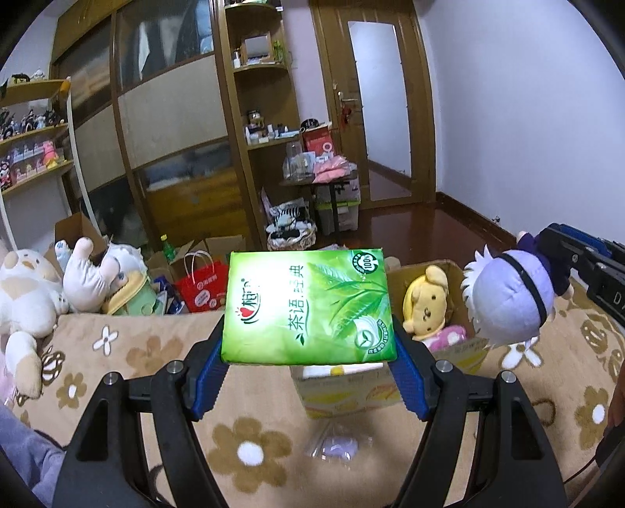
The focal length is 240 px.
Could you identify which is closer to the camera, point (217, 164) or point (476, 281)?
point (476, 281)

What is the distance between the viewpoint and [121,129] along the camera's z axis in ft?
3.04

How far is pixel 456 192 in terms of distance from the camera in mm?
1708

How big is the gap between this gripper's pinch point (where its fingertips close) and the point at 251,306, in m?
0.04

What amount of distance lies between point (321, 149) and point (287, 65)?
63.2cm

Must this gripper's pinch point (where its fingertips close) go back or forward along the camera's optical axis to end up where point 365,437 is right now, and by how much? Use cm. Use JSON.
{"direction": "forward", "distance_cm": 9.3}

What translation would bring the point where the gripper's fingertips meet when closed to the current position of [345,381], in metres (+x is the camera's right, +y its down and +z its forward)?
(0.035, 0.085, 0.076)

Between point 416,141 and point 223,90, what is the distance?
1.55 meters

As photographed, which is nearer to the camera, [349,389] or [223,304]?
[349,389]

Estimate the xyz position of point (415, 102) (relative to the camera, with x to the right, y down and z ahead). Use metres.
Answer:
(0.876, -1.261, 1.552)

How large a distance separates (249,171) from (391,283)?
1.05 meters

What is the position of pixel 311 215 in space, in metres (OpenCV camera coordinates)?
(0.016, -0.265, 1.575)

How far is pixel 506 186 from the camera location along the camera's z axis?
112.3 cm

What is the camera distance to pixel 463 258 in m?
1.26

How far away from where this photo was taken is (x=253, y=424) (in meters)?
0.26

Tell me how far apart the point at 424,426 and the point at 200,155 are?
146.0 centimetres

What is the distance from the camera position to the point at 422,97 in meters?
1.53

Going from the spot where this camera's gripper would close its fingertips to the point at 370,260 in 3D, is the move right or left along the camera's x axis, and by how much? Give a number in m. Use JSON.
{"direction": "right", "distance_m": 0.028}

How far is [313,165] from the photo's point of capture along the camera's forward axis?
120.9 cm

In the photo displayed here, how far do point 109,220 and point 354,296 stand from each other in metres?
1.90

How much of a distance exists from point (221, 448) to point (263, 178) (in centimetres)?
140.8

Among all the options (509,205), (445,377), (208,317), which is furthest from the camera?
(509,205)

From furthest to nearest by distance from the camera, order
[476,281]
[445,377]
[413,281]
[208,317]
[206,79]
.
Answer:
[206,79]
[208,317]
[413,281]
[476,281]
[445,377]

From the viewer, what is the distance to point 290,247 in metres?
1.25

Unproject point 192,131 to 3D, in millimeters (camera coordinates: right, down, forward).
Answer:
(-604, -646, 1028)

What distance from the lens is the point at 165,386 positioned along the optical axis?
6.1 centimetres

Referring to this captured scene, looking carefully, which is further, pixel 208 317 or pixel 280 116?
pixel 280 116
